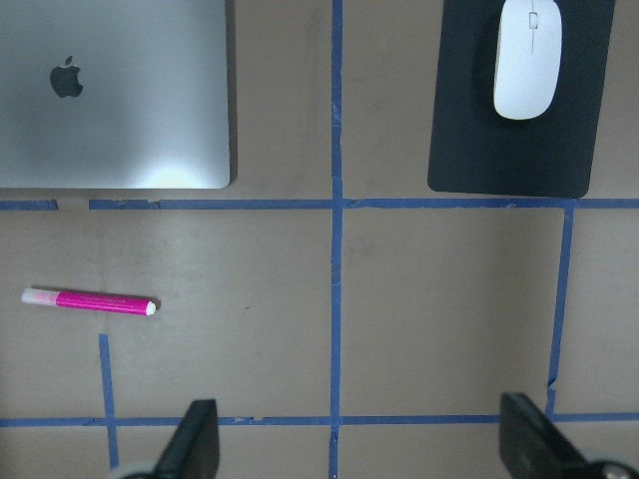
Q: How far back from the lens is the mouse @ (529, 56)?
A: ~42.5 centimeters
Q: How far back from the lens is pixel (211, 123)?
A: ~44.4 centimeters
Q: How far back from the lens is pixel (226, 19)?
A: ~43.1 centimeters
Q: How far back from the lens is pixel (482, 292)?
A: ~48.9 centimeters
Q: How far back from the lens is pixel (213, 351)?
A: ~49.6 centimeters
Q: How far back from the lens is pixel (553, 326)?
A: ~49.6 centimeters
